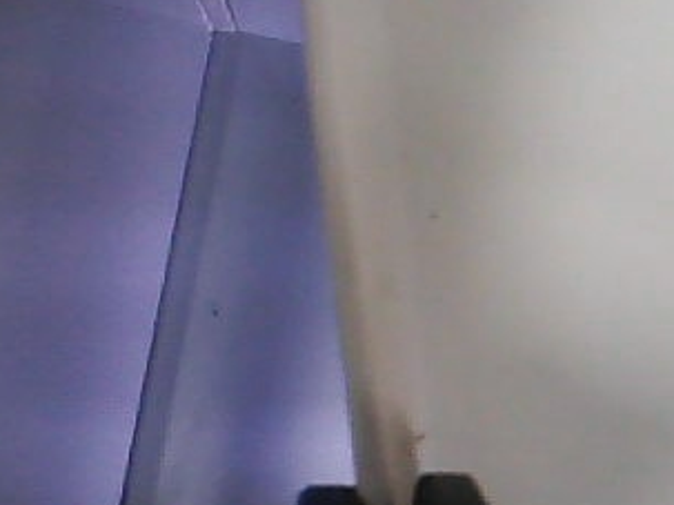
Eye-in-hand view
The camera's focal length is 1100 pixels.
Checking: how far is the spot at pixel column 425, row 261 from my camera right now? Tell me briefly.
Estimated at 0.158 metres.
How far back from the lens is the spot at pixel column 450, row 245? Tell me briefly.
Approximately 0.158 metres.
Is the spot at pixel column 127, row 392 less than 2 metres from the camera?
Yes.
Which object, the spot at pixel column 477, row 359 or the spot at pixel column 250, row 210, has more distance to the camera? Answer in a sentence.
The spot at pixel column 250, row 210 is deeper.
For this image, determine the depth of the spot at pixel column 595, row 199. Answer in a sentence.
The camera is 0.162 metres from the spot at pixel column 595, row 199.
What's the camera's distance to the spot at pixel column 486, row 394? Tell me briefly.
About 0.157 metres from the camera.
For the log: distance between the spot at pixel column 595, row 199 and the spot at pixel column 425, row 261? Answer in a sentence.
The distance is about 0.027 metres.
